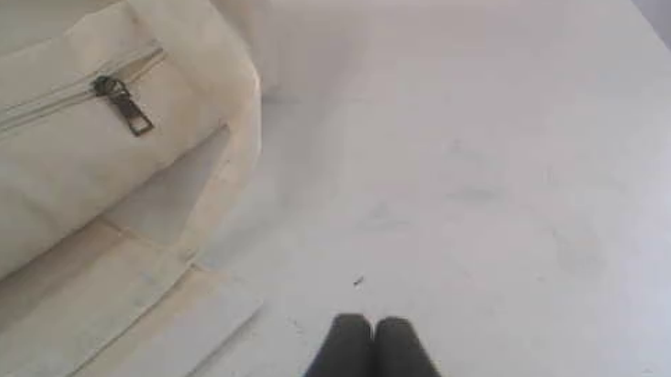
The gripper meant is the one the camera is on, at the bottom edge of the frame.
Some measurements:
How far does the zipper at column 106, row 82 sit to either side of the jaws? Answer: Approximately 0.13 meters to the left.
how far till the fingertips are even with the zipper at column 106, row 82 Answer: The zipper at column 106, row 82: 0.23 meters.
